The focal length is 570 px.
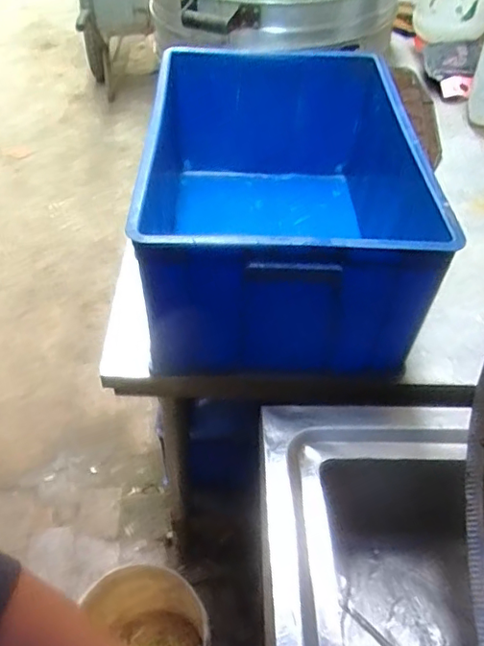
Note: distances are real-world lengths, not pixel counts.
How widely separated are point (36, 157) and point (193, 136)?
1799mm

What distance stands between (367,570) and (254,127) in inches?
30.39

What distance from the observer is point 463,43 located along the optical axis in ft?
4.369

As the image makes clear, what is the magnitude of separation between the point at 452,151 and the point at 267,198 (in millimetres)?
394

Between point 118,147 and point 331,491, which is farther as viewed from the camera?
point 118,147

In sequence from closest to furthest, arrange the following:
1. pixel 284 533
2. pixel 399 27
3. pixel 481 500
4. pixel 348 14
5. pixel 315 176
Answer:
pixel 284 533, pixel 481 500, pixel 315 176, pixel 348 14, pixel 399 27

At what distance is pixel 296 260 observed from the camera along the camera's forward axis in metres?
0.596

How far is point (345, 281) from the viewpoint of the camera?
2.039ft

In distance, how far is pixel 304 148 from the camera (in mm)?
1089

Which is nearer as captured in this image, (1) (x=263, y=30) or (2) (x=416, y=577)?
(2) (x=416, y=577)

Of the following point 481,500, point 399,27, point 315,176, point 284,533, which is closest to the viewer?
point 284,533

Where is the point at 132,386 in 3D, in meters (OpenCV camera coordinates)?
(-0.149, 0.086, 0.757)

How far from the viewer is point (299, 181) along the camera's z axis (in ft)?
3.553

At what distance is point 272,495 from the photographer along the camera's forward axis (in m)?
0.656

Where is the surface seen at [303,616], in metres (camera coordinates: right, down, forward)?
(0.061, 0.293, 0.566)

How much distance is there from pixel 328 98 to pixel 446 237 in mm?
519

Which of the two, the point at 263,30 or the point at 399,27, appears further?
the point at 399,27

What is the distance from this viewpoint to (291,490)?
66.3 cm

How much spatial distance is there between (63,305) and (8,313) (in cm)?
19.1

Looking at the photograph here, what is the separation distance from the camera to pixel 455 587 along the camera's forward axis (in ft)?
2.592

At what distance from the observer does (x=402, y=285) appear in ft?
2.068

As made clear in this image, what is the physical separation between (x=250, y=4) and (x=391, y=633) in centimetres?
116.8

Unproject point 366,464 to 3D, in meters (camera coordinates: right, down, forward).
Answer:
(0.155, 0.177, 0.717)
